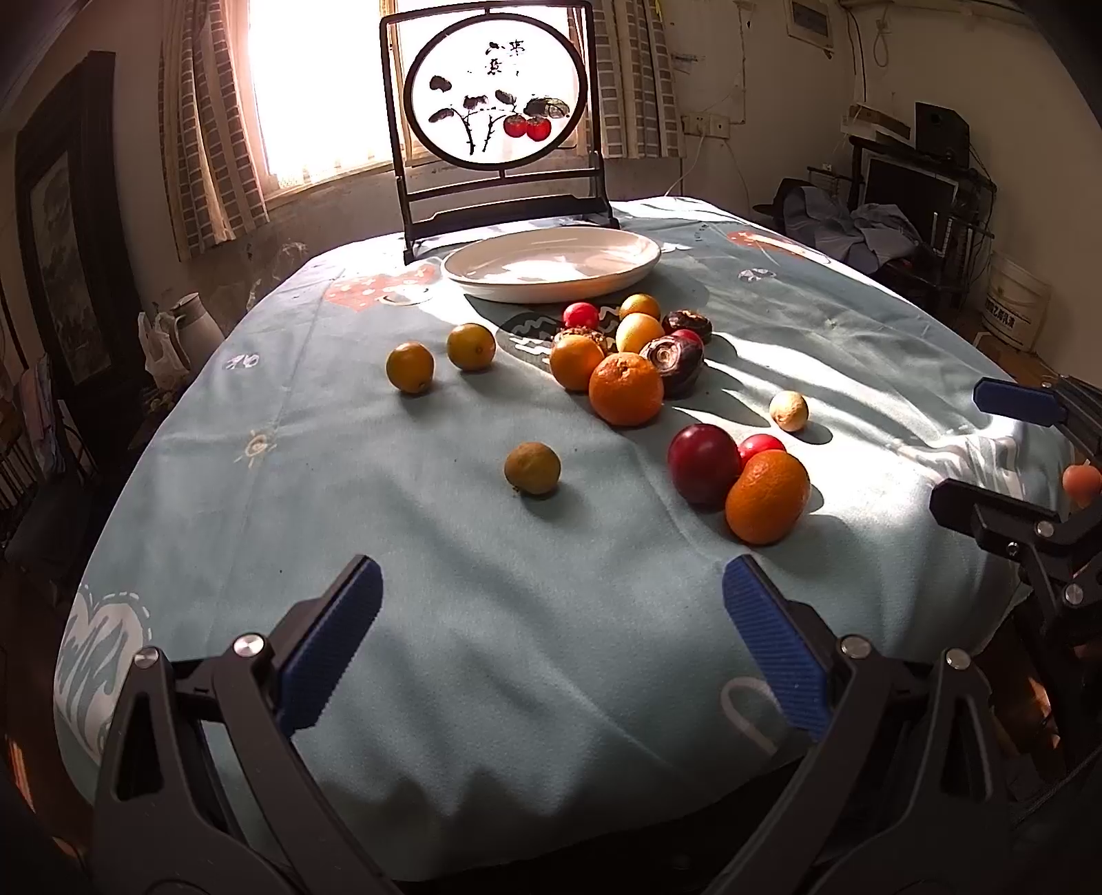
Prompt: In this image, would the dull greenish-brown round fruit at pixel (534,467) be right or left of the dark red fruit at pixel (702,458)?
Response: left

Prompt: Is the dull greenish-brown round fruit at pixel (534,467) too wide to fit between gripper fingers opened all the way to 6.4 cm?
Response: nope

Prompt: To head to the white plate at pixel (552,265), should the dull greenish-brown round fruit at pixel (534,467) move down or up in the image?
Response: up

Prompt: So if the dark red fruit at pixel (702,458) were to go to where the white plate at pixel (552,265) is, what's that move in the camera's left/right, up/down and forward/back?
Response: 7.0 cm to the left, then 22.6 cm up, then 31.2 cm forward

Prompt: Against the white plate at pixel (552,265), is the dull greenish-brown round fruit at pixel (534,467) farther from or nearer to the camera? Reply farther or closer.
Response: closer

